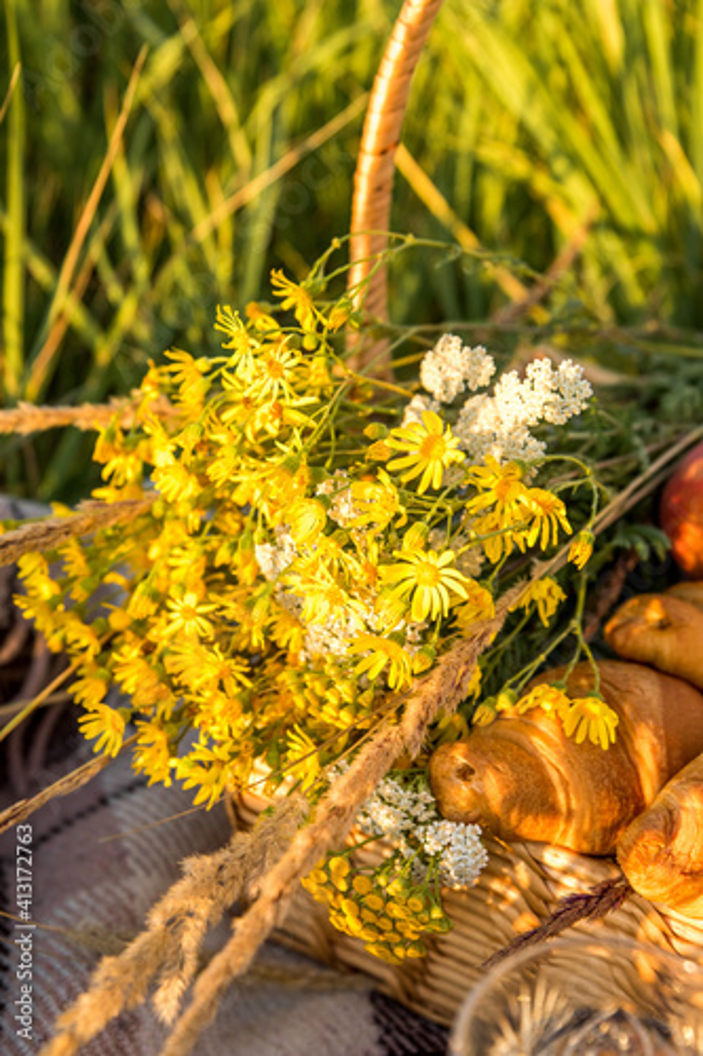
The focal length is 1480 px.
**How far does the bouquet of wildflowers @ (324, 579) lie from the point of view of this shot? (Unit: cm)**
About 51.4 cm.

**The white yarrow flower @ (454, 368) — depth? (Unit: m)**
About 0.562 m.

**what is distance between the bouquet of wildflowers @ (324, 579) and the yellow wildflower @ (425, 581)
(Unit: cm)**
About 4.1 cm.

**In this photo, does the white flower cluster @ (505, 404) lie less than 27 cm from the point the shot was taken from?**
Nope.

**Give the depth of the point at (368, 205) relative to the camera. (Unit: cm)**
About 61.6 cm.

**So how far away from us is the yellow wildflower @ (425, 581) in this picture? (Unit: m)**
About 0.492 m.

